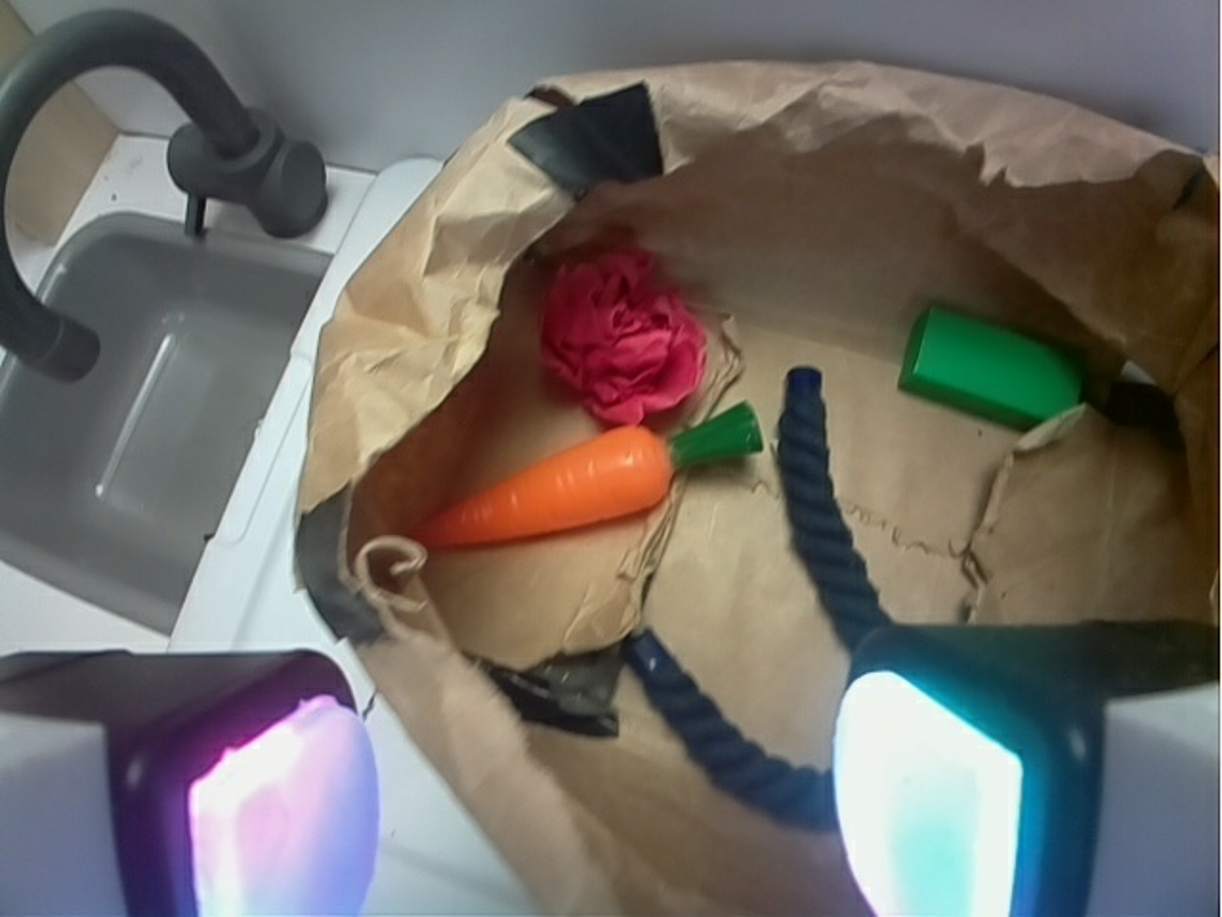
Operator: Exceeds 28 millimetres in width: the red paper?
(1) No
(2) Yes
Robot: (2)
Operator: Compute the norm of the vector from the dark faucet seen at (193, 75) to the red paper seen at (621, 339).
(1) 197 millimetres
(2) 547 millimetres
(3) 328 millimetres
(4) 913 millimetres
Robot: (1)
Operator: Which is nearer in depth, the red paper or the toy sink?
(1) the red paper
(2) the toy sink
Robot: (1)
